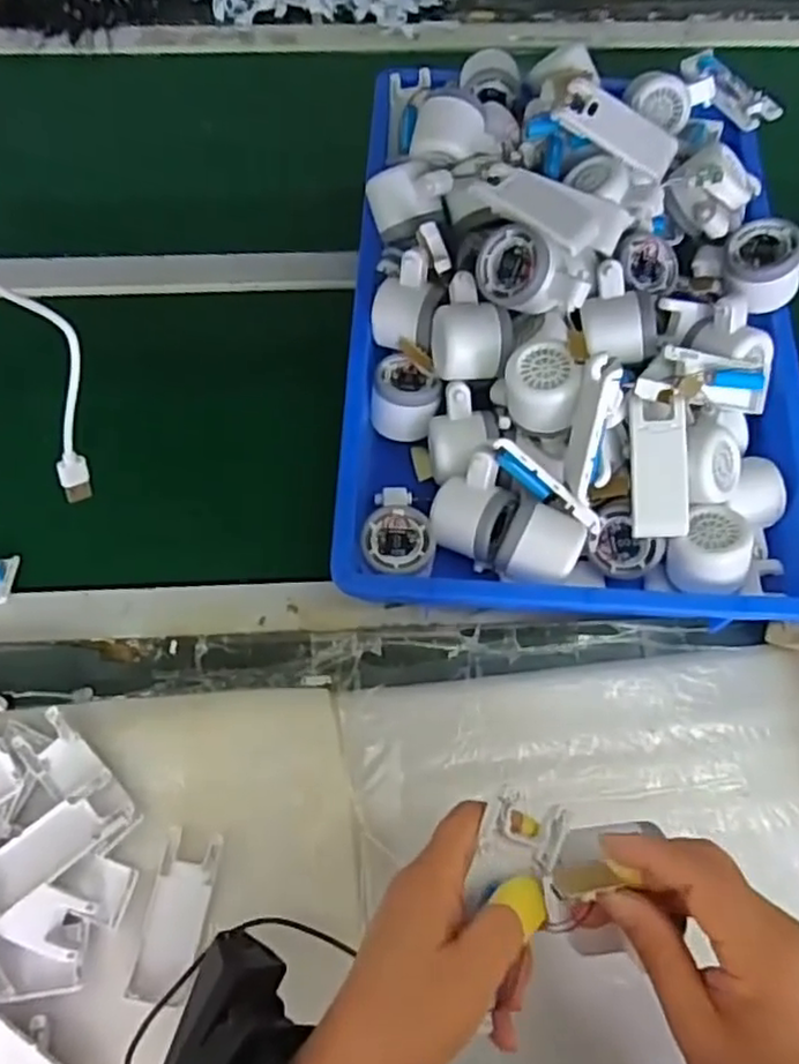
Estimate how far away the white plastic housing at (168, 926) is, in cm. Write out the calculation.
Edge pixels: (181, 828), (137, 1000)
Physical span ≈ 11.8 cm
Apparent span = √((181 − 137)² + (1000 − 828)²) = 178 px
Focal length ≈ 750 px
Distance = focal length × physical span / apparent span = 750 × 11.8 / 178 = 49.7 cm
